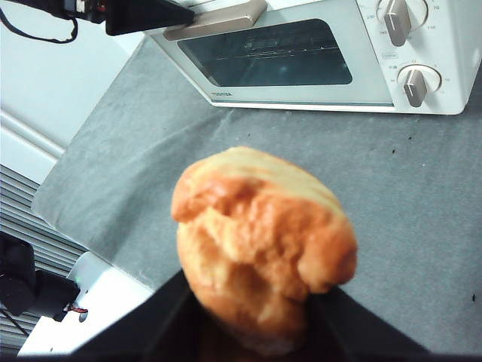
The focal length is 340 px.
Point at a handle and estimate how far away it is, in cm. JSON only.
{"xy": [239, 16], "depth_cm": 30.8}
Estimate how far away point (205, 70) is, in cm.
48.3
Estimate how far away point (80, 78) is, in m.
1.482
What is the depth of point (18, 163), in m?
1.376
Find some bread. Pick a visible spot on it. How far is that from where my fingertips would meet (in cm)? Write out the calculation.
Where the fingertips would meet: at (249, 261), depth: about 12.3 cm
Bread: at (266, 240), depth: about 7.8 cm
Ahead = object depth - fingertip depth = 7.8 - 12.3 = -4.5 cm
Right of the fingertips: about 0.4 cm
Down from the fingertips: about -1.6 cm
Distance = sqrt(ahead^2 + right^2 + down^2) = sqrt((-4.5)^2 + 0.4^2 + (-1.6)^2) = 4.8 cm
